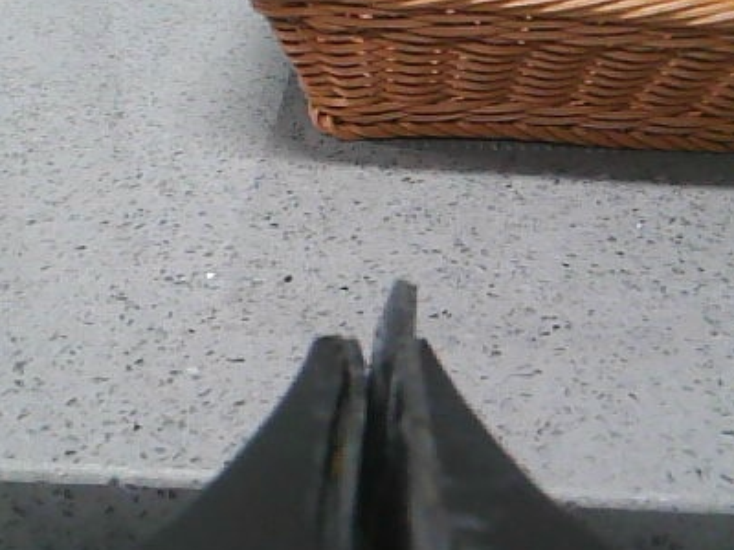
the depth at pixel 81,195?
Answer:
10.9 inches
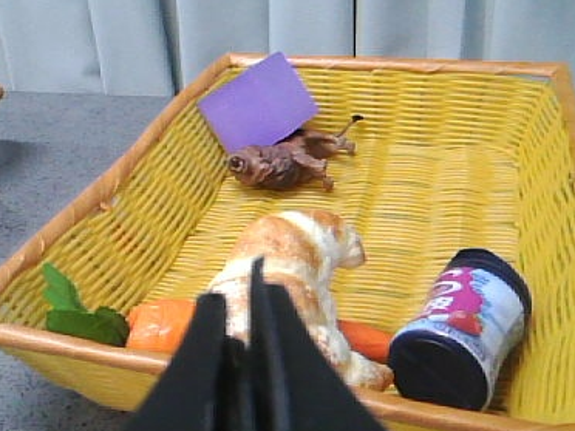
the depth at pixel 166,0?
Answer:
30.5 inches
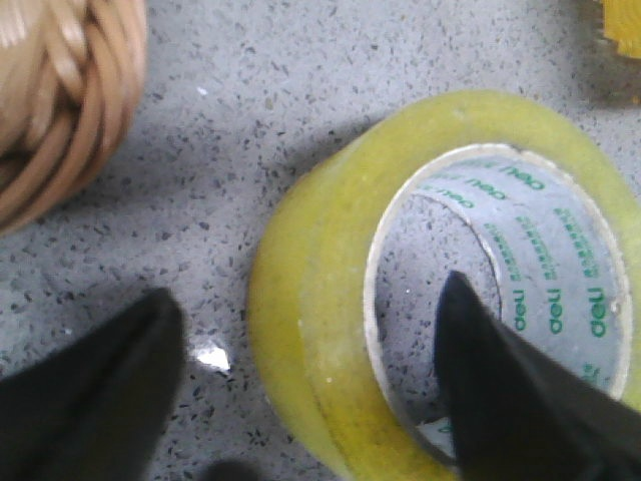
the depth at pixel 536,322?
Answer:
6.4 inches
